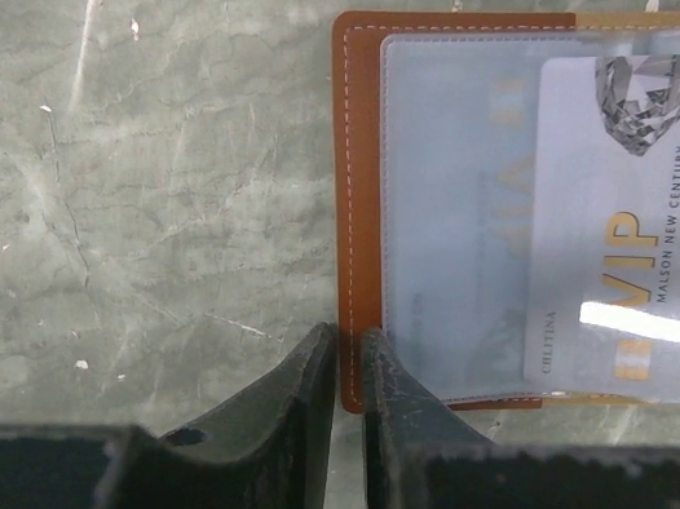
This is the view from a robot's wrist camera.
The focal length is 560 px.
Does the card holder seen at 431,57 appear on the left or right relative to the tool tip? Pretty sure it's right.
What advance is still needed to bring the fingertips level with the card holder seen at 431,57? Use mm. 41 mm more.
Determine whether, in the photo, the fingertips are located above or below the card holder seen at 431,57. In the photo, the fingertips are below the card holder seen at 431,57.
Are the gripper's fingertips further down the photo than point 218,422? No.
